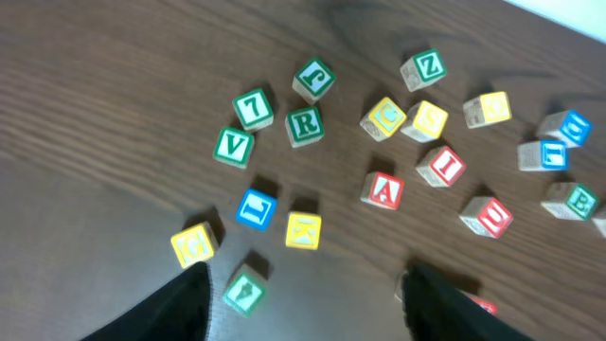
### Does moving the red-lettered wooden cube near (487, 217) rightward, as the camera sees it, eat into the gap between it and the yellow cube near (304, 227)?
no

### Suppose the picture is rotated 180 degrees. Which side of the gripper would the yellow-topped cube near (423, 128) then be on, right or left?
left

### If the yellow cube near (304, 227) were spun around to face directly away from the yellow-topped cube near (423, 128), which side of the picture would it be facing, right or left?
left

